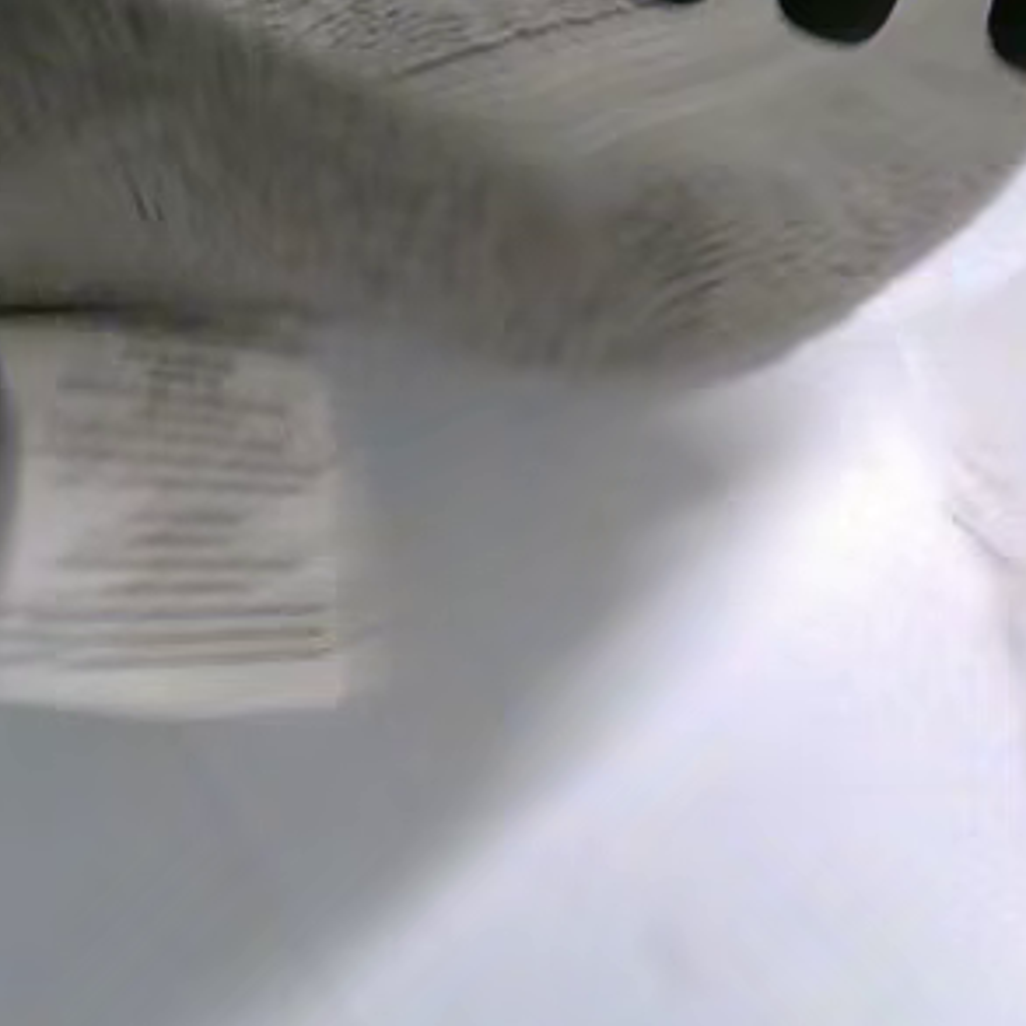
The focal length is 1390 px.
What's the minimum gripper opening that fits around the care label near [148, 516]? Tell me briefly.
Side to side, the width of the care label near [148, 516] is about 4.2 cm.
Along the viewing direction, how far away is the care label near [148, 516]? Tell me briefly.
Measured from the camera, the care label near [148, 516] is 15.6 cm away.
